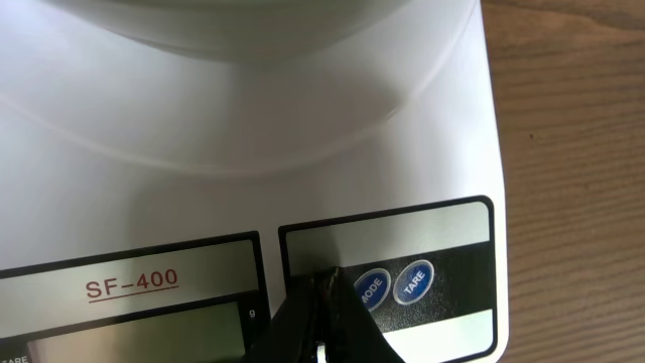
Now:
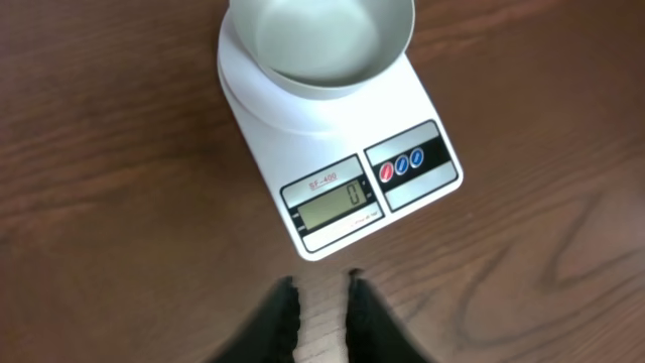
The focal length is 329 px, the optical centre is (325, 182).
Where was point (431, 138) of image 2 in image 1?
[468, 245]
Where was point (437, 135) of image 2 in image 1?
[486, 241]
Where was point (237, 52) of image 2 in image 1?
out of view
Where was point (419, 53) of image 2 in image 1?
[506, 23]
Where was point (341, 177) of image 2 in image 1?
[190, 287]
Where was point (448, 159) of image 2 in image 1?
[488, 307]
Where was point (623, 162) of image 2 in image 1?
out of view
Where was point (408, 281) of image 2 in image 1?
out of view
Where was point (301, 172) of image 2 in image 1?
[72, 250]
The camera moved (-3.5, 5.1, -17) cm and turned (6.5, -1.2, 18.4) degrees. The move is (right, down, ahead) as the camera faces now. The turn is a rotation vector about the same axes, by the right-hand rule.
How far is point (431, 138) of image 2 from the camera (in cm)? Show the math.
Match in image 1: (468, 245)
Lens distortion: small
With the camera's turn undone = (468, 245) rotated by (-6.5, 1.2, -18.4) degrees = (498, 233)
Parallax in y = 233 − 138 = 95 px
Pixels from centre = 233 − 182 = 51 px
Depth = (focal length × move down − pixels from centre × move ahead) ÷ parallax = (329 × 5.1 − 51 × (-17)) ÷ 95 = (1677.9 − (-867)) ÷ 95 = 2544.9 ÷ 95 = 26.8 cm
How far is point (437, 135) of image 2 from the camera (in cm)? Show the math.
Match in image 1: (486, 241)
Lens distortion: small
With the camera's turn undone = (486, 241) rotated by (-6.5, 1.2, -18.4) degrees = (514, 223)
Parallax in y = 223 − 135 = 88 px
Pixels from centre = 223 − 182 = 41 px
Depth = (focal length × move down − pixels from centre × move ahead) ÷ parallax = (329 × 5.1 − 41 × (-17)) ÷ 88 = (1677.9 − (-697)) ÷ 88 = 2374.9 ÷ 88 = 27.0 cm
